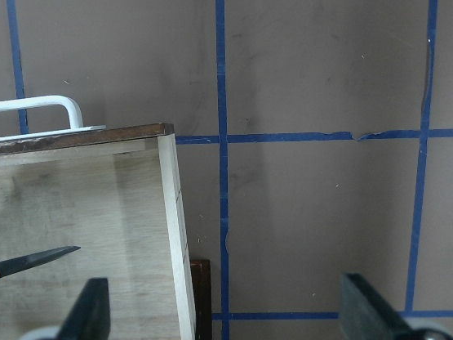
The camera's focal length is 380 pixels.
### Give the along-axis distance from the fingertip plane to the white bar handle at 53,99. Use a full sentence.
In the gripper's forward direction, the gap from the tips to the white bar handle at 53,99 measures 0.165 m.

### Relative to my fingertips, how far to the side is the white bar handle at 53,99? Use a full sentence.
I need to move sideways to line up with the white bar handle at 53,99, and the move is 0.131 m left.

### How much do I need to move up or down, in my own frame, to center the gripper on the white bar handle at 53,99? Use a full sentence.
In the eye-in-hand camera, the up/down gap between the gripper's aim and the white bar handle at 53,99 is 0.079 m up.

